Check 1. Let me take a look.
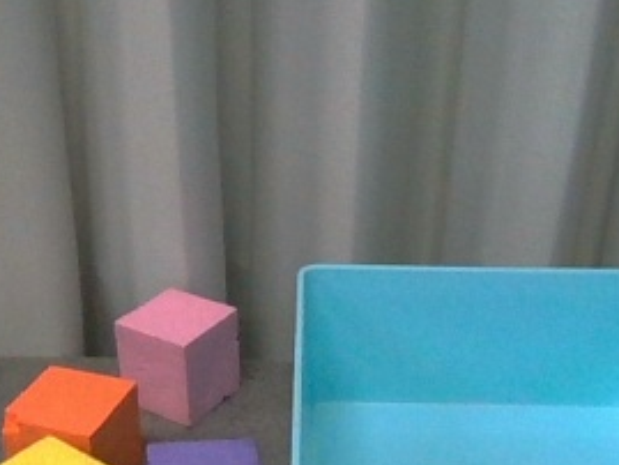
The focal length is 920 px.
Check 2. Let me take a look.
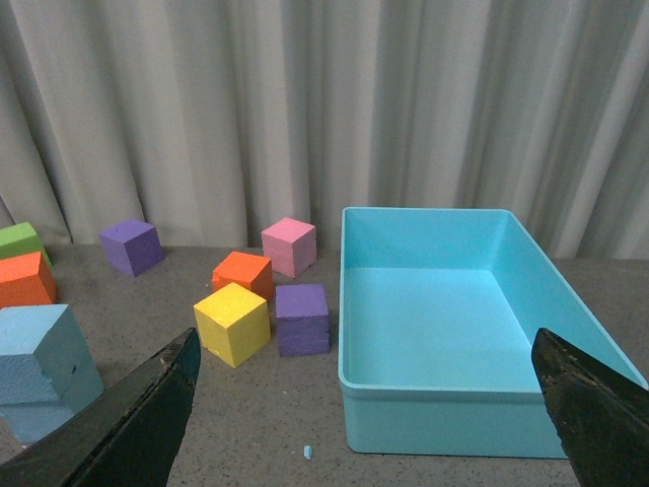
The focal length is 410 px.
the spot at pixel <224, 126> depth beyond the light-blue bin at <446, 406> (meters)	0.283
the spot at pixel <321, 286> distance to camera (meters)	0.486
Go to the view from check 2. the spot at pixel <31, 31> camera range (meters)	0.509
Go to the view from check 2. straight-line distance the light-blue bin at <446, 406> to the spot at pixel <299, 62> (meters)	0.472
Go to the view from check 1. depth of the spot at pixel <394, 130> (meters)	0.660
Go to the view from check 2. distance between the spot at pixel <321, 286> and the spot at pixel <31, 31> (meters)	0.489
